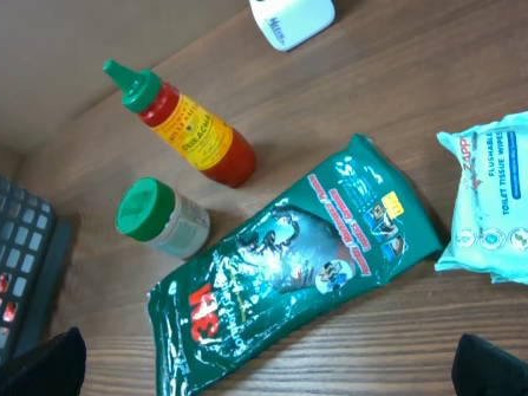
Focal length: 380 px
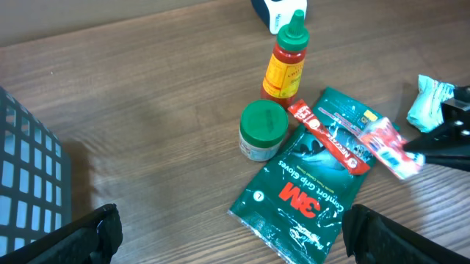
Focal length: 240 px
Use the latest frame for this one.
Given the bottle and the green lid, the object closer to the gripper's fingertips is the green lid.
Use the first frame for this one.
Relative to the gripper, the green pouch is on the right.
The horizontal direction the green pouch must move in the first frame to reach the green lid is left.
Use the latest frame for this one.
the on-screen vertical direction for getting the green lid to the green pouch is down
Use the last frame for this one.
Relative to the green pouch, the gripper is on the left.
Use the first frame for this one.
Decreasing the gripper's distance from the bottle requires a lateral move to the left.
